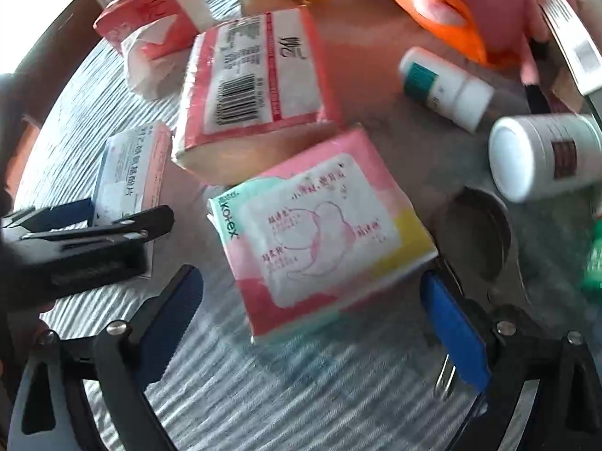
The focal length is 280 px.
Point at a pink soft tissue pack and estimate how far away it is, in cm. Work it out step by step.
Position in the image: (323, 231)
Endpoints: (235, 277), (402, 191)
Span in the image = sqrt((402 - 235)^2 + (277 - 191)^2) = 188 px
Real span ≈ 7.5 cm
Distance = focal length * real span / span in the image = 280 * 7.5 / 188 = 11.2 cm
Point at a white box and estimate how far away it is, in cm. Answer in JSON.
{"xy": [133, 158], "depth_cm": 18.6}
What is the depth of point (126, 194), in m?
0.175
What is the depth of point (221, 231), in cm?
11.6
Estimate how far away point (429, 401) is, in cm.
10.1
